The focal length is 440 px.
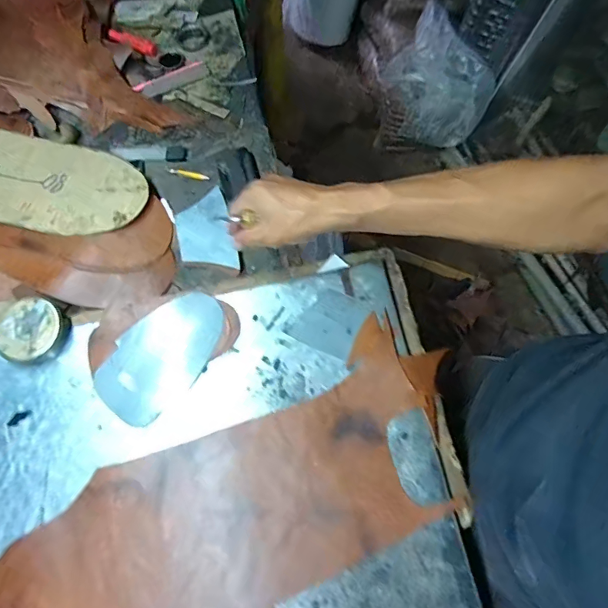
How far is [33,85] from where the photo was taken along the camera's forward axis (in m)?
0.699

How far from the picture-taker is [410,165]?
1.750 metres

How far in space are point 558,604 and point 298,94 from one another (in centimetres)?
169.7

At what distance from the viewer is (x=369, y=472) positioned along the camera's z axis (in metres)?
0.463

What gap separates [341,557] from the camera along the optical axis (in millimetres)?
437

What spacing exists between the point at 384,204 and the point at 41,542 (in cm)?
47.8

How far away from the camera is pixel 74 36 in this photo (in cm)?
71.3

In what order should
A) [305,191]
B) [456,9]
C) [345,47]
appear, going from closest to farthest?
[305,191] → [456,9] → [345,47]

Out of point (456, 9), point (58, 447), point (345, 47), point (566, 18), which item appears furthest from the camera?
point (345, 47)

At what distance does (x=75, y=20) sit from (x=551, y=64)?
1.416 m

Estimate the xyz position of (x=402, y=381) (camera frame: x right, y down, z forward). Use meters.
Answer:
(0.108, 0.085, 0.485)

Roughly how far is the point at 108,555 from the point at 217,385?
0.194 m

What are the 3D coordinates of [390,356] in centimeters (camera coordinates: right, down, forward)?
(9.7, 5.9, 49.5)

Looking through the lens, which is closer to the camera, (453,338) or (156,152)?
(156,152)

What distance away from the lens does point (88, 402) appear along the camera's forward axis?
501 millimetres

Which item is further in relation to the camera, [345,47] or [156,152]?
[345,47]

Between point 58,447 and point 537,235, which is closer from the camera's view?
point 537,235

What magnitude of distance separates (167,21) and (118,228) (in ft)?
1.499

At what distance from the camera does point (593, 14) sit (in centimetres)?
130.0

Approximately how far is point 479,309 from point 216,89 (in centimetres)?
112.9

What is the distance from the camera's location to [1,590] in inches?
17.05

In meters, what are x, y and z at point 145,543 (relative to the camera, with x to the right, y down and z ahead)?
(-0.160, 0.241, 0.445)

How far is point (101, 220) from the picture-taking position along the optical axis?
1.930 ft
